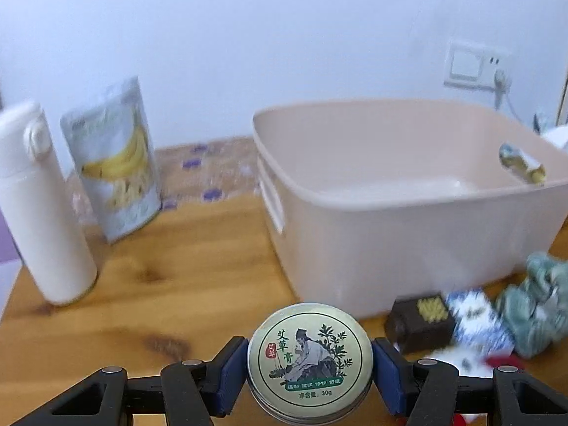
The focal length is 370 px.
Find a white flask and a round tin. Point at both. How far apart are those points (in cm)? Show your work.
White flask: at (15, 142), depth ≈ 19.3 cm
Round tin: at (310, 356), depth ≈ 13.6 cm
Difference across the image ≈ 24.5 cm
Depth difference = 19.3 − 13.6 = 5.7 cm
Distance = √(difference across the image² + depth difference²) = √(24.5² + 5.7²) = 25.2 cm
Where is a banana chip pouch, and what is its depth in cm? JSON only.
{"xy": [108, 138], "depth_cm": 32.2}
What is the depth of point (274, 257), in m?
0.349
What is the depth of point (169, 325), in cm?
28.2
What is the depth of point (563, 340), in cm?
26.6
